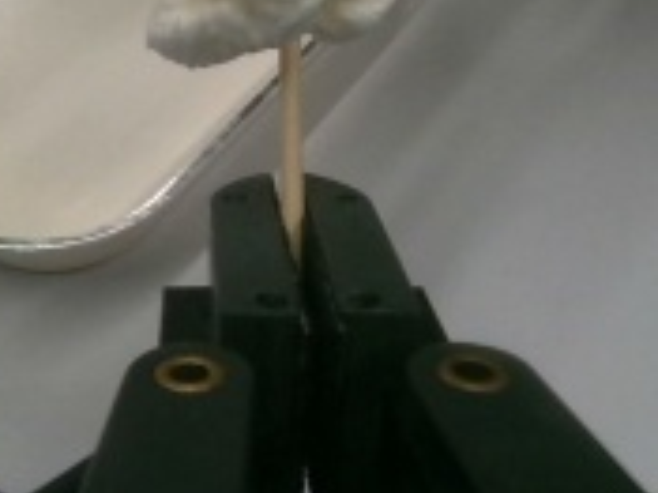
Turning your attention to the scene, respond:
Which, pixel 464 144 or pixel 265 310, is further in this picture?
pixel 464 144

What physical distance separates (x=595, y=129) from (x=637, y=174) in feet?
0.046

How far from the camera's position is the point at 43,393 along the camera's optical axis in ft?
0.455

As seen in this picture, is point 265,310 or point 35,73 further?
point 35,73

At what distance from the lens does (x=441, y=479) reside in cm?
6.5

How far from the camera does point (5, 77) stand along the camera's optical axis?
6.96 inches

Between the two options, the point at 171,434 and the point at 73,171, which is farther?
the point at 73,171

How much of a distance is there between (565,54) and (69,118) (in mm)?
121

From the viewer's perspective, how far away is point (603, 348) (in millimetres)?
161

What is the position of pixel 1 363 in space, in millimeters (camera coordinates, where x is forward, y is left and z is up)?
(140, 58, -21)

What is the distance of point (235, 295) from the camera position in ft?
0.263

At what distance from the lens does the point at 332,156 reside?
0.179 meters

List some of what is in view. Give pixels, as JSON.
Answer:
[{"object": "thin wooden skewer", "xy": [291, 118]}]

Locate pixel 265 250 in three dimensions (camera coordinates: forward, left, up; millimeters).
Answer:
(88, 7, 0)

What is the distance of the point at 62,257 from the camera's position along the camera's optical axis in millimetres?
140

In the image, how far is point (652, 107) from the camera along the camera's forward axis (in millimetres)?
200

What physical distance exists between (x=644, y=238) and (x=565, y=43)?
2.31 inches

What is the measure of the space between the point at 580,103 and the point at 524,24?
28mm
